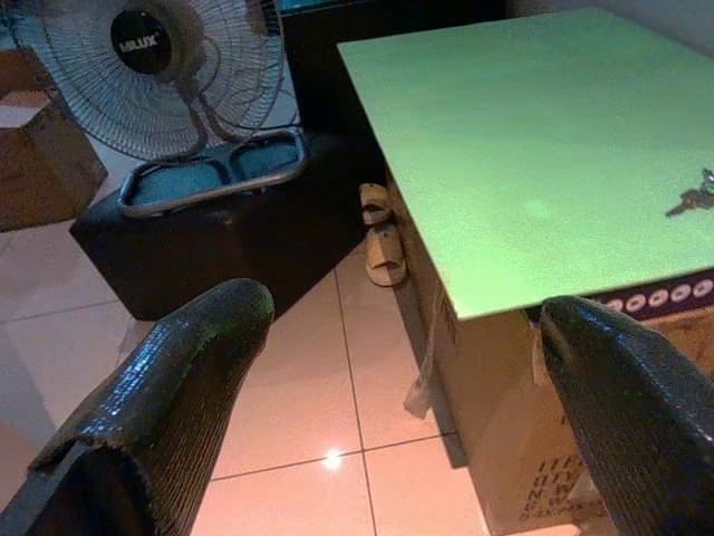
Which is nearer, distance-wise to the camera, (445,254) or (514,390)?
(445,254)

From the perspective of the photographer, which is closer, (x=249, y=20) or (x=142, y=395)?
(x=142, y=395)

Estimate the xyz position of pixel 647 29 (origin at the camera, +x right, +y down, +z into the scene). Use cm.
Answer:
(42.7, -35.5, 68.0)

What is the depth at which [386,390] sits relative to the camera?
2.907 ft

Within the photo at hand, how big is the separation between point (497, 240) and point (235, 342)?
313mm

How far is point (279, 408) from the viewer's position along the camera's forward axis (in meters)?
0.88

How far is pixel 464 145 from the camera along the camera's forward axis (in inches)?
18.79

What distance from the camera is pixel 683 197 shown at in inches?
15.12

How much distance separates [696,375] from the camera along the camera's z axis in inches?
2.59

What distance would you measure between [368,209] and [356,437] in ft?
1.86

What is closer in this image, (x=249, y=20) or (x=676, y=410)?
(x=676, y=410)

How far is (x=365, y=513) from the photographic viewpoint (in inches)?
29.10

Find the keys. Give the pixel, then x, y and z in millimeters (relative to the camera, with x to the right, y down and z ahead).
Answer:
(694, 200), at (279, -55, 380)

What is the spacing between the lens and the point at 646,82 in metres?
0.55

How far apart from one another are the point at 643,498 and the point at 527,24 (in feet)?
2.78

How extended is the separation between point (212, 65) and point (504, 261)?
700mm

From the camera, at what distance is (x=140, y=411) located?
0.06 meters

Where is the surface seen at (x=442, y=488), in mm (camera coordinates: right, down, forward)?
(133, 369, 753)
